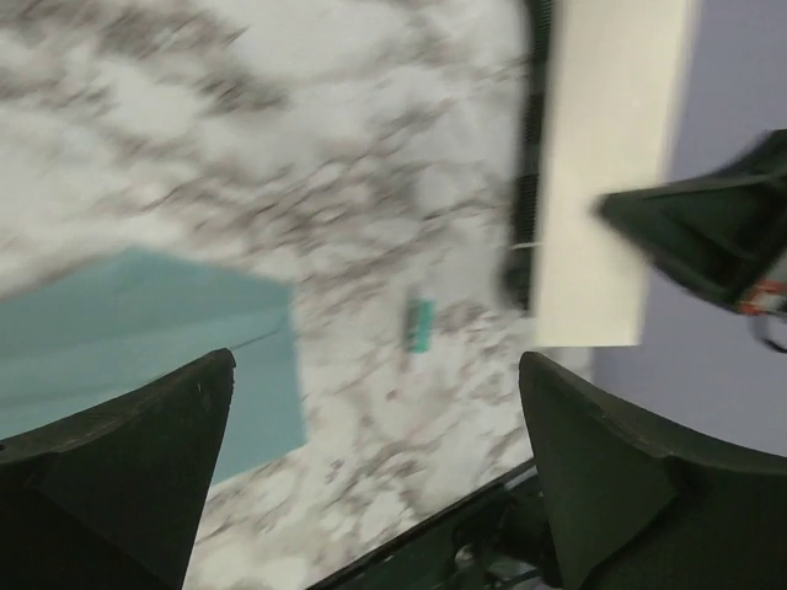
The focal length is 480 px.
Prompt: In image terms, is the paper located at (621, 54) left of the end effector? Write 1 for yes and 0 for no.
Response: 0

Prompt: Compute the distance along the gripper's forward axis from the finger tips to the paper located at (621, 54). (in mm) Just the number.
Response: 166

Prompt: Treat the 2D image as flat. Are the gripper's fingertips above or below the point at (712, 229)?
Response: below

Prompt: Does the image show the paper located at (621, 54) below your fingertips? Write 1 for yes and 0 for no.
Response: 0

